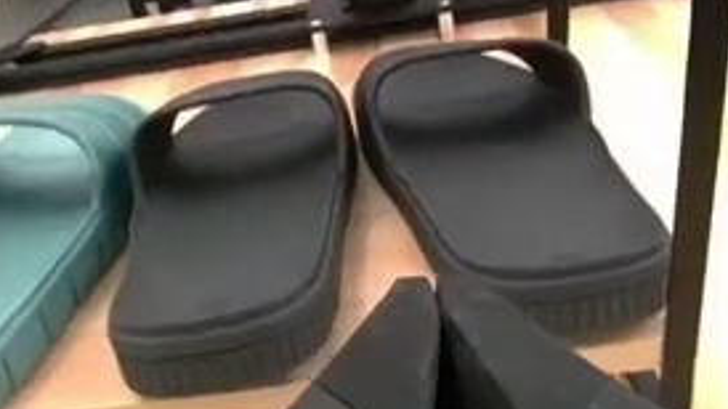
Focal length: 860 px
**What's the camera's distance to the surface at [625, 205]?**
31.7cm

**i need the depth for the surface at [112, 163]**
37.8cm

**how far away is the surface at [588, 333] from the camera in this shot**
29.1cm

